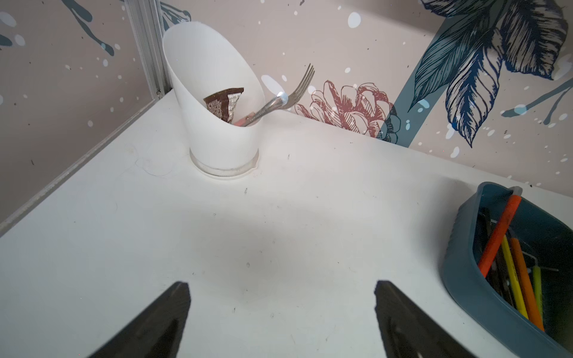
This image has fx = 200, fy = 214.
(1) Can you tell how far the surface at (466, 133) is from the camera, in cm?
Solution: 48.4 centimetres
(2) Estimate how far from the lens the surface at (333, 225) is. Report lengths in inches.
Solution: 12.7 inches
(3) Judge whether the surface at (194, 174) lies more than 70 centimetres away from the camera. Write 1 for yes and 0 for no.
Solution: 0
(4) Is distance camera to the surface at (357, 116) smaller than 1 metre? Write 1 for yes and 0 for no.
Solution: 1
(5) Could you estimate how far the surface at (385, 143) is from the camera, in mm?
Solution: 504 millimetres
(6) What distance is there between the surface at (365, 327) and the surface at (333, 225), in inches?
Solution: 5.0 inches
